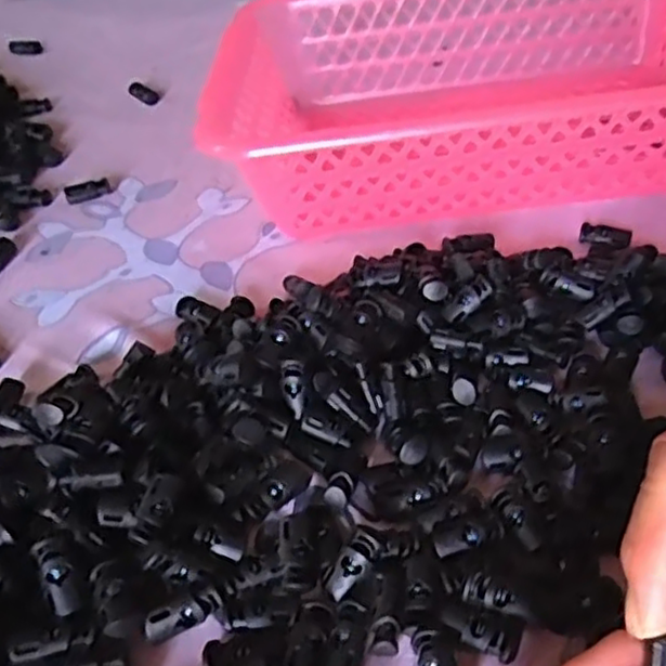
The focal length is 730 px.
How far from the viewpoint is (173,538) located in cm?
27.2

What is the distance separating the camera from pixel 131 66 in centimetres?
62.0

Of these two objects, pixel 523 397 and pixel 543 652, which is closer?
pixel 543 652

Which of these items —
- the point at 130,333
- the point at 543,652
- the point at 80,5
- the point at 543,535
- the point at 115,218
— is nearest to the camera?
the point at 543,652

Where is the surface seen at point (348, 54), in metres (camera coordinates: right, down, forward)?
(0.012, -0.192, 0.516)

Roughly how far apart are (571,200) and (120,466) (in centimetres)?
27.4

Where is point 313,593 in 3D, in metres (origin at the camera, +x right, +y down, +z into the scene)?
(-0.007, 0.095, 0.263)

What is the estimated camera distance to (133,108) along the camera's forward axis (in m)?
0.571

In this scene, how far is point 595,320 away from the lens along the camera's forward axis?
13.17 inches

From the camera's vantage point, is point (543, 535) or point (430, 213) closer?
point (543, 535)

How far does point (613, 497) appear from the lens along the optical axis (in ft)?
0.870

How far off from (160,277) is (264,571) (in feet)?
0.659

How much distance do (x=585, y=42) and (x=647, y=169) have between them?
164mm

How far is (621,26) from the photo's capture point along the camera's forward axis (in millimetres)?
491

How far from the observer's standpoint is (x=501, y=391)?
318 millimetres

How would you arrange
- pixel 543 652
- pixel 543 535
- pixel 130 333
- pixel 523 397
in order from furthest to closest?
pixel 130 333
pixel 523 397
pixel 543 535
pixel 543 652

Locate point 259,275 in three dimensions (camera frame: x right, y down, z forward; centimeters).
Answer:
(-3.9, -3.1, 41.0)

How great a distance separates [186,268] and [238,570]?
0.652 feet

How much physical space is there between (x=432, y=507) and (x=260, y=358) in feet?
0.321

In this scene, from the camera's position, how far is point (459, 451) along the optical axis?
0.970ft

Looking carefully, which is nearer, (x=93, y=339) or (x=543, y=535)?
(x=543, y=535)

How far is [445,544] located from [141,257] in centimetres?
25.7

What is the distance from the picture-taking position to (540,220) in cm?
40.6
